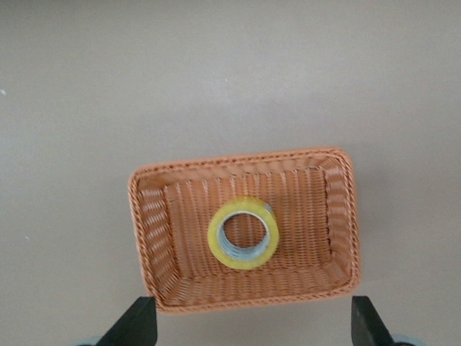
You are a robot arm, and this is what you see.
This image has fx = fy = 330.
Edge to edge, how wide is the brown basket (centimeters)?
23.3
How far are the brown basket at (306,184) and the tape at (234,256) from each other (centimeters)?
16.9
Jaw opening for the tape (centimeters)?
11.1
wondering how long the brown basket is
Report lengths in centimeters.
34.1
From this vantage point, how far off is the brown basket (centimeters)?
56.4
